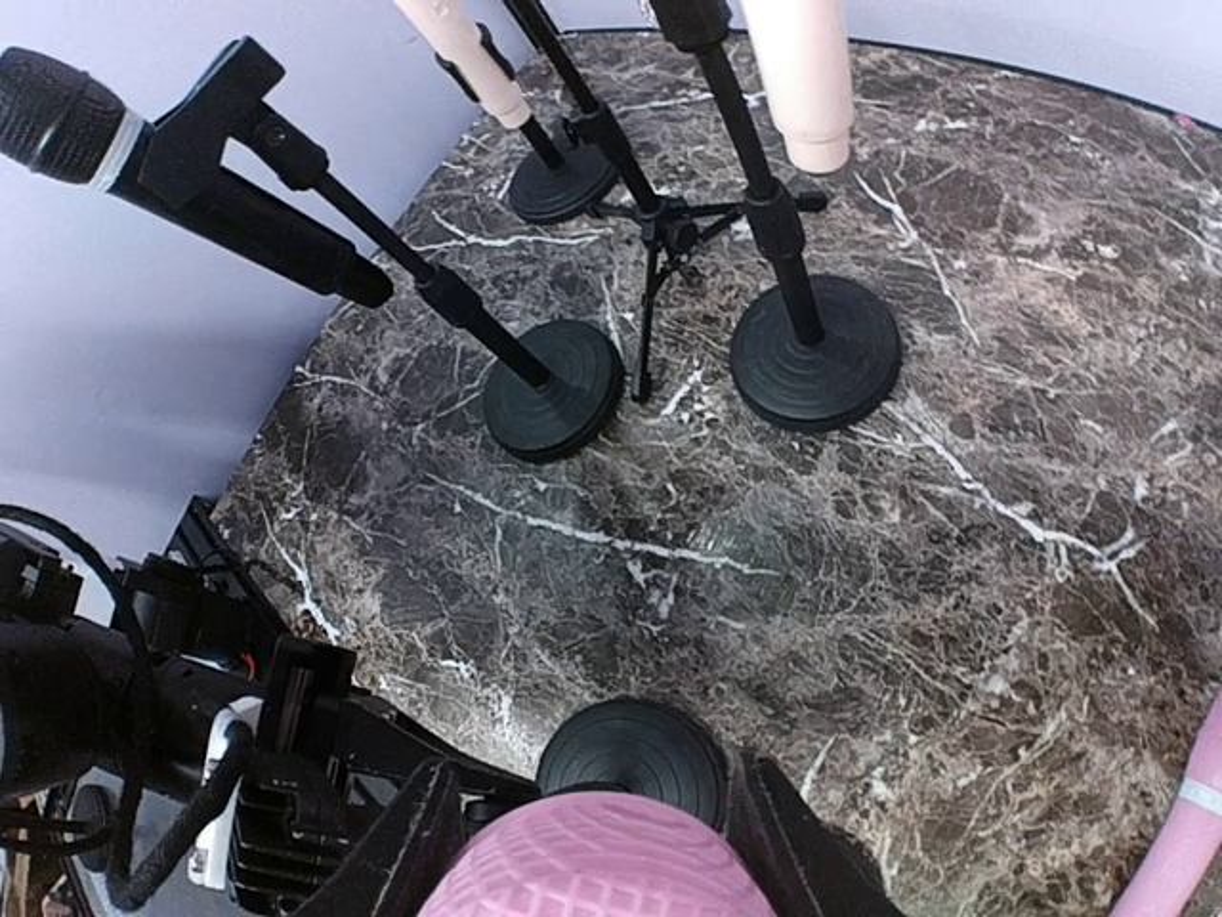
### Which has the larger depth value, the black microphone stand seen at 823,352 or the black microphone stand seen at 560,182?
Between the black microphone stand seen at 560,182 and the black microphone stand seen at 823,352, the one that lies farther from the camera is the black microphone stand seen at 560,182.

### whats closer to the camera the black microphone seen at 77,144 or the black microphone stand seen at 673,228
Between the black microphone seen at 77,144 and the black microphone stand seen at 673,228, the one that comes first in depth is the black microphone.

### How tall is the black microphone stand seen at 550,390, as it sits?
The black microphone stand seen at 550,390 stands 0.31 meters high.

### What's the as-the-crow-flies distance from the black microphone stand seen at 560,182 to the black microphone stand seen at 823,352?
Measured point to point, the black microphone stand seen at 560,182 and the black microphone stand seen at 823,352 are 0.30 meters apart.

